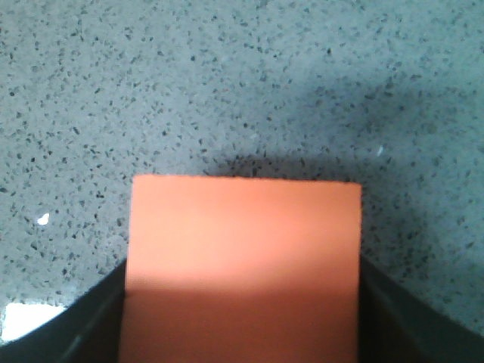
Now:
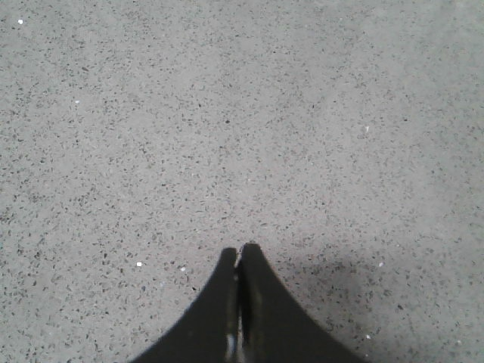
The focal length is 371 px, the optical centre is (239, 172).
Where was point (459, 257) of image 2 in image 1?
out of view
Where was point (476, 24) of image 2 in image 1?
out of view
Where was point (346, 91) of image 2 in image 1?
out of view
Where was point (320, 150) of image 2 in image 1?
out of view
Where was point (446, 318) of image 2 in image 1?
out of view
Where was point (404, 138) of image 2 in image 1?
out of view
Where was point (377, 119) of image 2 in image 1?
out of view
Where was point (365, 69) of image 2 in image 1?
out of view
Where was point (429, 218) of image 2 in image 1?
out of view
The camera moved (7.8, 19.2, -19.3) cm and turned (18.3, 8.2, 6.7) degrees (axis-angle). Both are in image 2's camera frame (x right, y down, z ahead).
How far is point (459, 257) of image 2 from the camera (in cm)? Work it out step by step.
Match in image 1: out of view, so can't triangulate
Estimated depth: about 26.1 cm
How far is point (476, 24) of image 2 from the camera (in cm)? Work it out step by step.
Match in image 1: out of view, so can't triangulate
Estimated depth: about 37.8 cm
